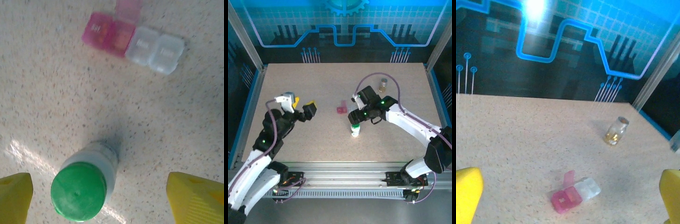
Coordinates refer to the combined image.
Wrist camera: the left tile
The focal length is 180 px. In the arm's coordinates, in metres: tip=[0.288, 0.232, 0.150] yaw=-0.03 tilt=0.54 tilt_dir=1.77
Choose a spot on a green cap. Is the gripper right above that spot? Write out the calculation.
Green cap: at (79, 188)
Where the gripper would land: (110, 157)
Error right in the picture ≈ -0.019 m
Error up in the picture ≈ -0.016 m
Picture right, in the arm's axes = (cos(yaw), sin(yaw)) = (cos(-0.03), sin(-0.03)) = (1.000, -0.030)
Picture up, in the arm's axes = (-sin(yaw), cos(yaw)) = (0.030, 1.000)
Move = error right · picture right + error up · picture up = -0.019 · (1.000, -0.030) + (-0.016) · (0.030, 1.000) = (-0.019, -0.015) m
Target = tip + move = (0.288, 0.232) + (-0.019, -0.015) = (0.269, 0.217) m
Length of the move = √((-0.019)² + (-0.015)²) = 0.024 m
Lined up (within 0.02 m)? 0.024 ≥ 0.02, so no
